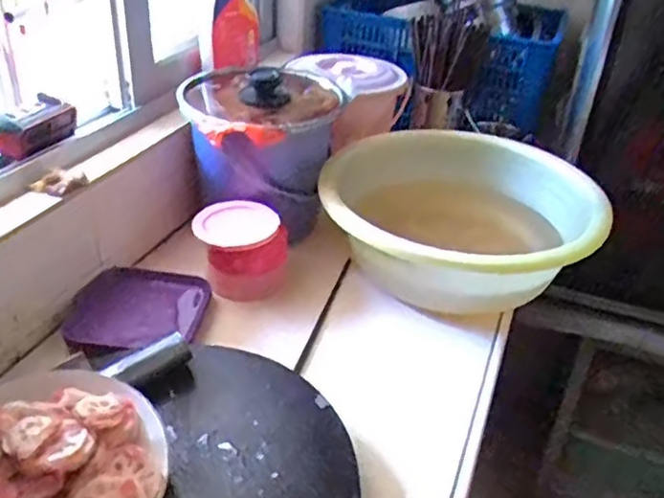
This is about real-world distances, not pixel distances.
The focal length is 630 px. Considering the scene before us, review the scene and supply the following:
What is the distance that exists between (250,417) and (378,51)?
0.787 meters

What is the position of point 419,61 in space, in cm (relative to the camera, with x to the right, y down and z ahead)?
(15.1, -32.3, 108.9)

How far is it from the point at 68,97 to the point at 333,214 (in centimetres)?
38.9

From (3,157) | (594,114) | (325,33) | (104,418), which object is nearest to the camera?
(104,418)

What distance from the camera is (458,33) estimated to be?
1.012 metres

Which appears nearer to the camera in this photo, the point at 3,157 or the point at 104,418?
the point at 104,418

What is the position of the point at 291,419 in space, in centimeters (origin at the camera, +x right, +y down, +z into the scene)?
(-3.8, 16.1, 59.4)

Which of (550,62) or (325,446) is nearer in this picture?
(325,446)

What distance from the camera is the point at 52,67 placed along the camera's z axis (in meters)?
0.813

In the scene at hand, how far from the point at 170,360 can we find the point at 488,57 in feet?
2.673

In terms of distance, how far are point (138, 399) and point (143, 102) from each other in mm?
467

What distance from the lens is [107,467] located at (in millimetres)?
483

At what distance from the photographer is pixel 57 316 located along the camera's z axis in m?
0.731

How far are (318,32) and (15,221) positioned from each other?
2.543 feet

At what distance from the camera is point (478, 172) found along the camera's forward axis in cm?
96.2

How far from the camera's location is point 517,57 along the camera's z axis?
110.2 centimetres

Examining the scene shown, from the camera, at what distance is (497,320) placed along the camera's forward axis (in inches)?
31.71

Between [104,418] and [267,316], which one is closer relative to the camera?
[104,418]

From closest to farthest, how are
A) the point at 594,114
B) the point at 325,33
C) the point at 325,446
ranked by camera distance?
1. the point at 325,446
2. the point at 594,114
3. the point at 325,33

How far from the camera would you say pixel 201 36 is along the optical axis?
37.52 inches

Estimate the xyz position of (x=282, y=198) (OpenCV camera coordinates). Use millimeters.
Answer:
(-66, -67, 847)

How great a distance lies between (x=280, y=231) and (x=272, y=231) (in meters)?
0.016

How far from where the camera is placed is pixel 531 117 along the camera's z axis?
1154mm
